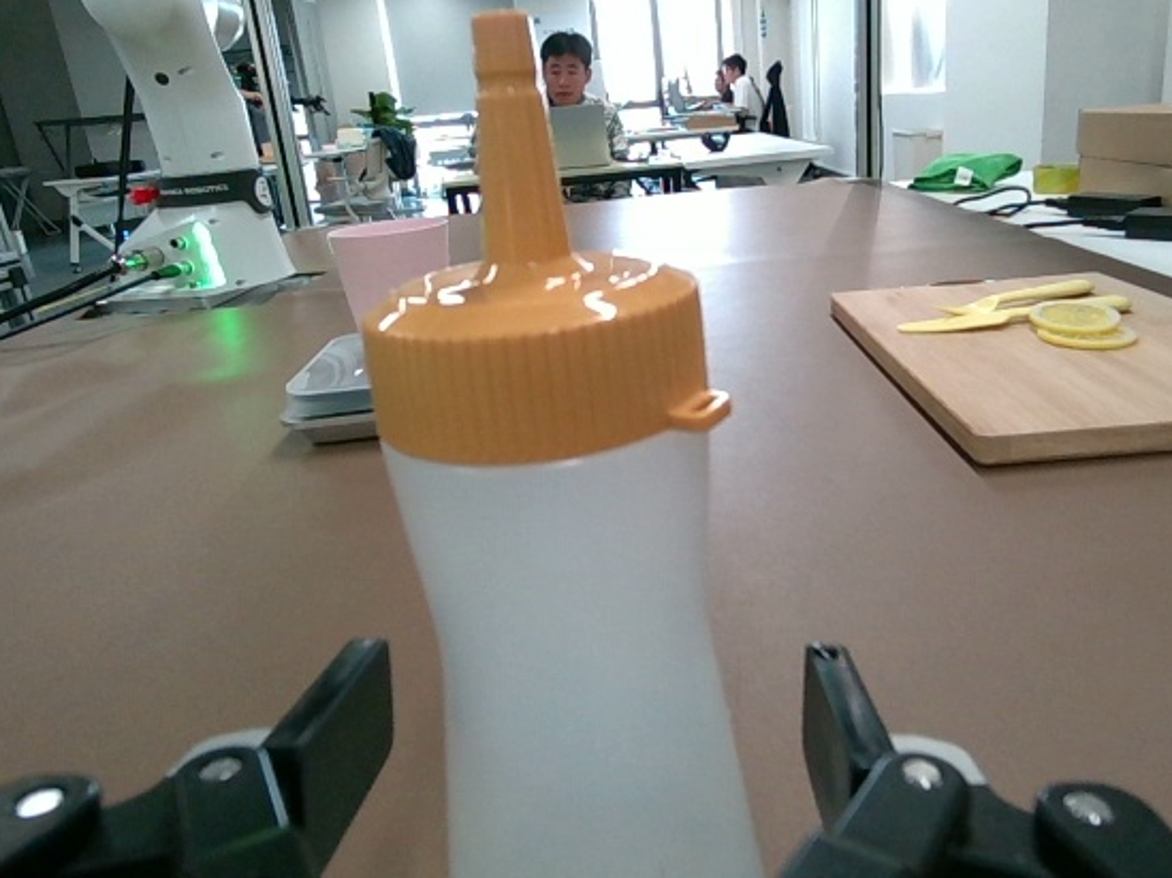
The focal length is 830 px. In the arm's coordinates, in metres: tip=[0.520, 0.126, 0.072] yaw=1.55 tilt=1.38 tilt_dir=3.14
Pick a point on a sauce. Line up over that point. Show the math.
Sauce: pixel (558, 558)
Going straight down, the gripper lands: below the picture
Offset right in the picture ≈ 0.001 m
Offset up in the picture ≈ -0.037 m, ignoring height (the point only appears above the landing spot because of the viewpoint)
Picture right, in the arm's axes = (cos(yaw), sin(yaw)) = (cos(1.55), sin(1.55)) = (0.021, 1.000)
Picture up, in the arm's axes = (-sin(yaw), cos(yaw)) = (-1.000, 0.021)
Move = offset right × picture right + offset up × picture up = 0.001 × (0.021, 1.000) + (-0.037) × (-1.000, 0.021) = (0.037, 0.000) m
Target = tip + move = (0.520, 0.126) + (0.037, 0.000) = (0.557, 0.126) m
Distance to move = √(0.037² + 0.000²) = 0.037 m
Lined up already (within 0.02 m)? 0.037 ≥ 0.02, so no
